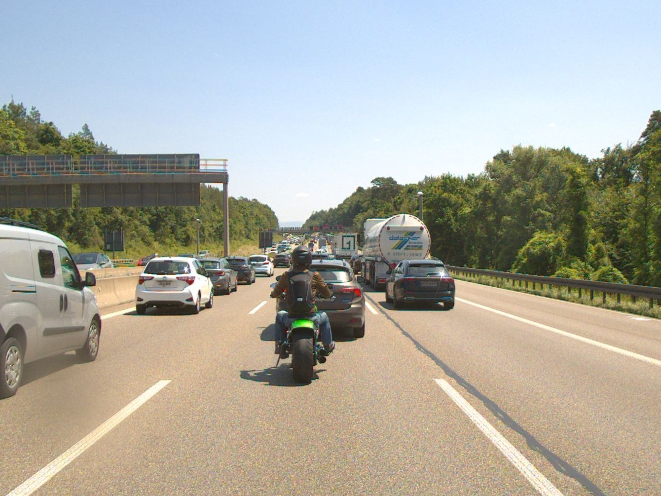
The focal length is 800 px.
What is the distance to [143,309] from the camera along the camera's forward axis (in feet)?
71.1

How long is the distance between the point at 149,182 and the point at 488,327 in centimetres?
4945

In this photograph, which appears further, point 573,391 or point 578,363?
point 578,363

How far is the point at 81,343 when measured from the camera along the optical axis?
11.6 metres

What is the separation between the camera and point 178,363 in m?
11.6

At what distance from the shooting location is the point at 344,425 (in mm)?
7282

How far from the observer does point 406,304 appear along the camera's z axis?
26.2 m

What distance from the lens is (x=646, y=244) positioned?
4950 centimetres

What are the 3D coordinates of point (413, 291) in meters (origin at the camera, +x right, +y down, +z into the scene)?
(2.48, 1.24, 23.86)

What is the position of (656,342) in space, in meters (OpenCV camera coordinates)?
(6.23, 1.72, 15.05)

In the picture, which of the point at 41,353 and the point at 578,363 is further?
the point at 578,363

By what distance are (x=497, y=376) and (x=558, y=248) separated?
194 ft

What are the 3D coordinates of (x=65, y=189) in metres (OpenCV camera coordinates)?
(-21.16, -4.42, 64.34)

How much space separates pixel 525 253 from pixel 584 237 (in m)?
4.94

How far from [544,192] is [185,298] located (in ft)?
204

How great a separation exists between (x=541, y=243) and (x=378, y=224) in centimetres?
3104

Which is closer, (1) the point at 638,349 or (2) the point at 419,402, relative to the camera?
(2) the point at 419,402

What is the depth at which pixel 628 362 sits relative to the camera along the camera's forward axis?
12.0 meters

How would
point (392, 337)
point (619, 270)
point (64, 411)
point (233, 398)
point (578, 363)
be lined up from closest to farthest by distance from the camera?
point (64, 411) < point (233, 398) < point (578, 363) < point (392, 337) < point (619, 270)

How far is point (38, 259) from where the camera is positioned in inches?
376

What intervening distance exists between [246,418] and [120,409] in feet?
4.72

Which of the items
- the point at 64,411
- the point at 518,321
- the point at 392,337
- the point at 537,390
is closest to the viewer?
the point at 64,411

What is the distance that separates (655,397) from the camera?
8.97 m
